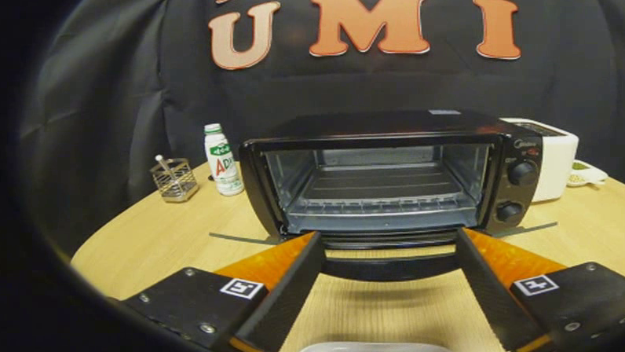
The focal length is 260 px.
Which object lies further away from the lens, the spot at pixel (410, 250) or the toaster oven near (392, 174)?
toaster oven near (392, 174)
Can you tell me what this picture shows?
A gripper with two orange-and-black fingers faces a black toaster oven on a light wooden table, with a white bottle, a small wire basket and a white appliance nearby and large letters on a dark backdrop.
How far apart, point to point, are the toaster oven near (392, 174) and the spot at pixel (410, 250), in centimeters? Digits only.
18.1
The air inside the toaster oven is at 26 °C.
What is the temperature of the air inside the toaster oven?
The air inside the toaster oven is at 26 °C.
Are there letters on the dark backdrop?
Yes, there are.
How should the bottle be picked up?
Grip it gently around the middle, keeping it upright.
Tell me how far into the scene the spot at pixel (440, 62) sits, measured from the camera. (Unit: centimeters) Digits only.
60.7
